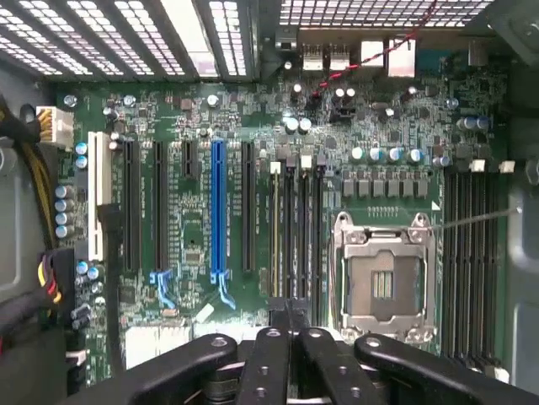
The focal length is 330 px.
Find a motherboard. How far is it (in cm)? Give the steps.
Position in the image: (289, 187)
Edges: (58, 235), (490, 210)
Apparent size = √((490 - 58)² + (235 - 210)²) = 433 px
Real size ≈ 30.6 cm
Depth = focal length · real size / apparent size = 330 · 30.6 / 433 = 23.3 cm
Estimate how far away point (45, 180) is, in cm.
22.2
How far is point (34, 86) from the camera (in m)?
0.221
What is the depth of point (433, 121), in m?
0.237
